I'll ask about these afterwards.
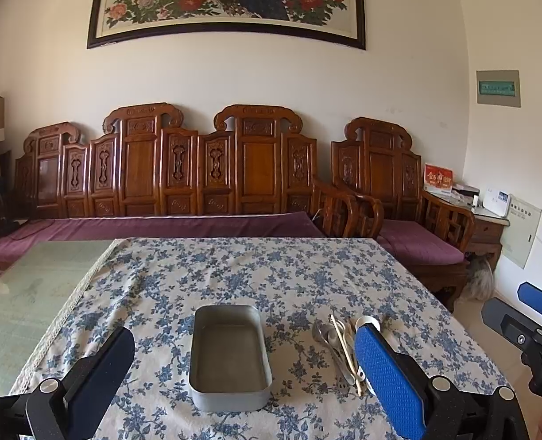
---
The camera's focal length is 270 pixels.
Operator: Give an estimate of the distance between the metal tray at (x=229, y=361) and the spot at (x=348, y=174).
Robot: About 1.46 m
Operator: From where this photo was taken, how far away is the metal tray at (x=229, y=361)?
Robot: About 0.43 m
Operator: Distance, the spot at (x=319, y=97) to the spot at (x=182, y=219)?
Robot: About 1.11 m
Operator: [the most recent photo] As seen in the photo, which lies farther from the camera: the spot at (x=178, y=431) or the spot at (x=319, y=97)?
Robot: The spot at (x=319, y=97)
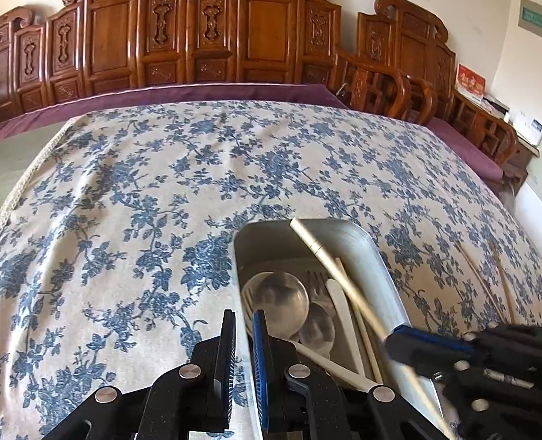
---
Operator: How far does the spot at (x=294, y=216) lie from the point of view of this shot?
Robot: About 0.32 m
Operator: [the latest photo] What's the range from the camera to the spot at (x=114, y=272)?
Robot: About 0.23 m
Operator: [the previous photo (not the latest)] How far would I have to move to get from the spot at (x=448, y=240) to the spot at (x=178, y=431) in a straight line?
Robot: About 1.67 m
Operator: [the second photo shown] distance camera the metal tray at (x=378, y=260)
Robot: About 0.22 m
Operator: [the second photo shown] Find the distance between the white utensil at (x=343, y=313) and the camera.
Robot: About 0.21 m
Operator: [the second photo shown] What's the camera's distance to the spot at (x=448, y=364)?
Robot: About 0.10 m
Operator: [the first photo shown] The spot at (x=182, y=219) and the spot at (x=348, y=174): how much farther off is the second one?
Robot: About 0.23 m
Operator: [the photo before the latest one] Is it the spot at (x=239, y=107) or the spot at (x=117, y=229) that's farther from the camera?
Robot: The spot at (x=239, y=107)
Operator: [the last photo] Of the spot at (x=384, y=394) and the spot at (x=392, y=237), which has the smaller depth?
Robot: The spot at (x=384, y=394)
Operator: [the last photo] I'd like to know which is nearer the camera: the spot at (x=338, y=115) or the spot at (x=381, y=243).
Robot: The spot at (x=381, y=243)
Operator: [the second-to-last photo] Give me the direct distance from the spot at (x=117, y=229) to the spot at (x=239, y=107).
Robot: About 0.97 m
